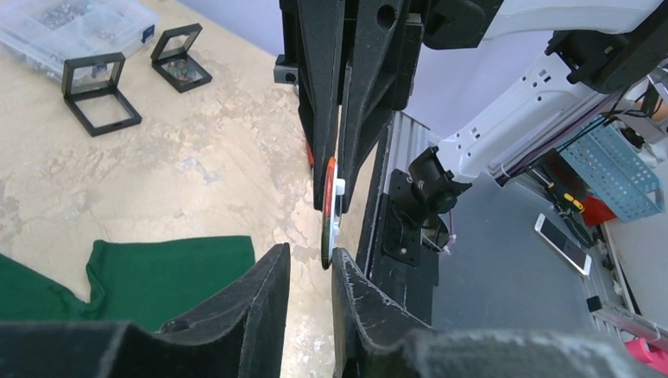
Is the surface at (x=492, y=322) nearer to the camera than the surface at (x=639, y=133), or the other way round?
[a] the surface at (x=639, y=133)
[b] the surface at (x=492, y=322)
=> [b] the surface at (x=492, y=322)
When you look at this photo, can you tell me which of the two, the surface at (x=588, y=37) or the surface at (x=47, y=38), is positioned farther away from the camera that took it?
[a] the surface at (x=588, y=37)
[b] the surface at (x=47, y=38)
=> [b] the surface at (x=47, y=38)
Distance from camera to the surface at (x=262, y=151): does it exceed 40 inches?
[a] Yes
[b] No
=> [b] No
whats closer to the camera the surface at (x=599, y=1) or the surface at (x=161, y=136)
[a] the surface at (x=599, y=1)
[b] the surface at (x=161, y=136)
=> [a] the surface at (x=599, y=1)
